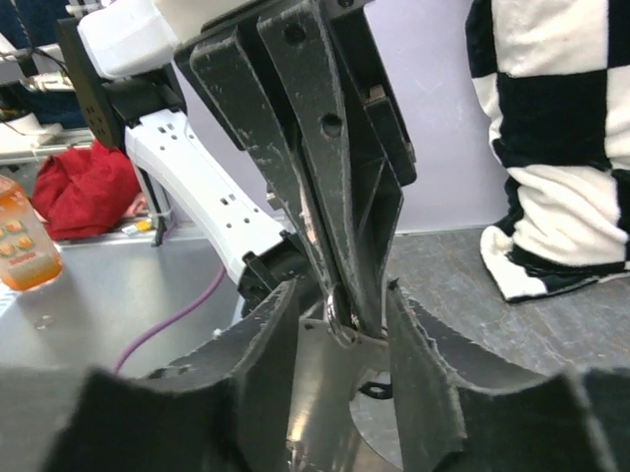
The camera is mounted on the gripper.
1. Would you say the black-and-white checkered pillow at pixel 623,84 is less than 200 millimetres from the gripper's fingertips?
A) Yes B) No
B
